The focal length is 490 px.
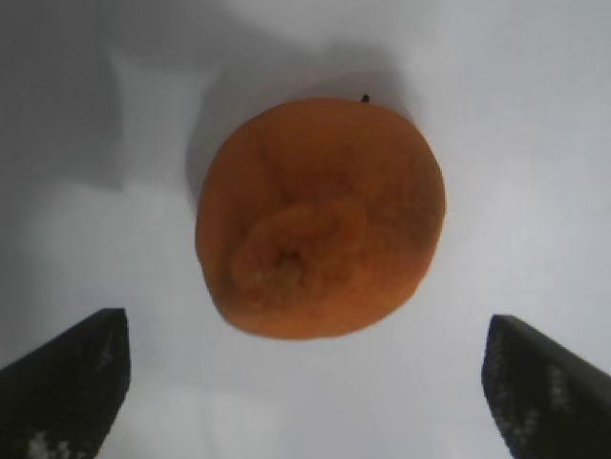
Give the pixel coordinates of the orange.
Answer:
(321, 219)

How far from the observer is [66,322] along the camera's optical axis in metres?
0.169

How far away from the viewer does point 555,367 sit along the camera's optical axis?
0.307 ft

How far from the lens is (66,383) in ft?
0.301

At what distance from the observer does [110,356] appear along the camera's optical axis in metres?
0.109

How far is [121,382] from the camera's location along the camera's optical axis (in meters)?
0.116

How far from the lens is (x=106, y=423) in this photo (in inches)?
4.32

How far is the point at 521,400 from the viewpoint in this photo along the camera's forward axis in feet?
0.344

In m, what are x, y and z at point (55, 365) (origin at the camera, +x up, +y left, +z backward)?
(-0.026, 0.046, -0.089)

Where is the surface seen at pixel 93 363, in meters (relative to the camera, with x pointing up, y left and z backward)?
(-0.030, 0.044, -0.102)

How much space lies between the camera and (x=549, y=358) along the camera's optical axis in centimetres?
9.6
